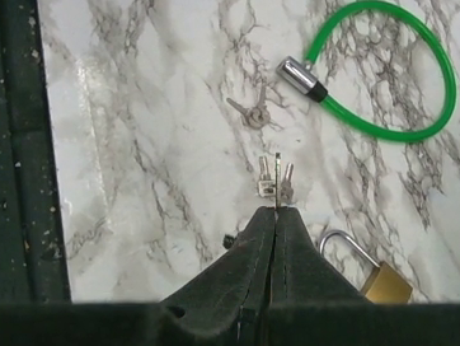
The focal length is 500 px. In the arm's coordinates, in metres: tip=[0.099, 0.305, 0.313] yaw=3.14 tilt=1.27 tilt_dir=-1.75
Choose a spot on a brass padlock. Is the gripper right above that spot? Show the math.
Brass padlock: at (385, 286)
Where the gripper would land: (109, 293)
Error right in the picture ≈ 0.264 m
Error up in the picture ≈ 0.012 m
Picture right, in the arm's axes = (cos(yaw), sin(yaw)) = (cos(3.14), sin(3.14)) = (-1.000, 0.002)
Picture up, in the arm's axes = (-sin(yaw), cos(yaw)) = (-0.002, -1.000)
Move = error right × picture right + error up × picture up = 0.264 × (-1.000, 0.002) + 0.012 × (-0.002, -1.000) = (-0.264, -0.011) m
Target = tip + move = (0.099, 0.305) + (-0.264, -0.011) = (-0.165, 0.294) m
Distance to move = √((-0.264)² + (-0.011)²) = 0.264 m
Lined up (within 0.02 m)? 0.264 ≥ 0.02, so no
